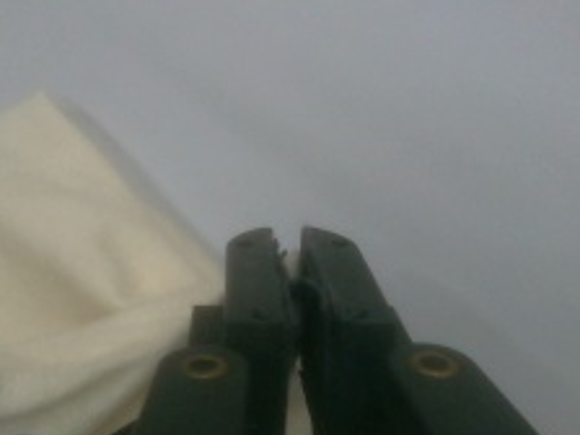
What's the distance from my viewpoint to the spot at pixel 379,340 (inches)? 3
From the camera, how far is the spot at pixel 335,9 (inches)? 8
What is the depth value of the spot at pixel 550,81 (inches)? 7
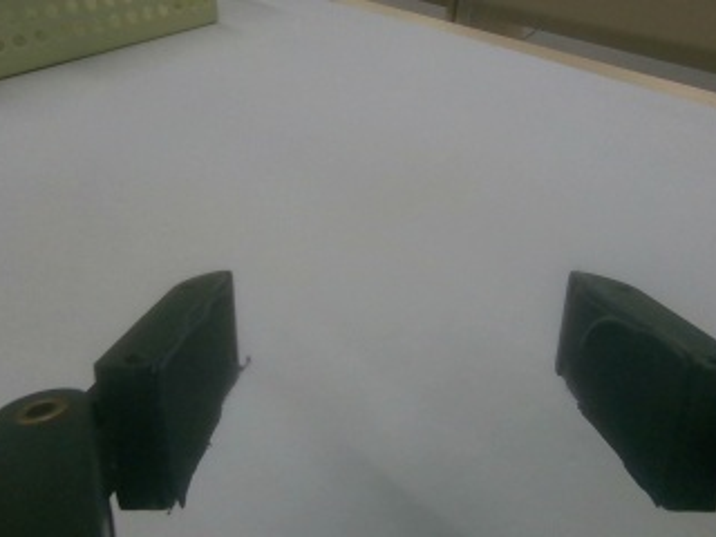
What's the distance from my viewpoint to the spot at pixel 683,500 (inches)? 3
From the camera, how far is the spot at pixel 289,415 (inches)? 6
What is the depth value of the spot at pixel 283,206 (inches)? 10
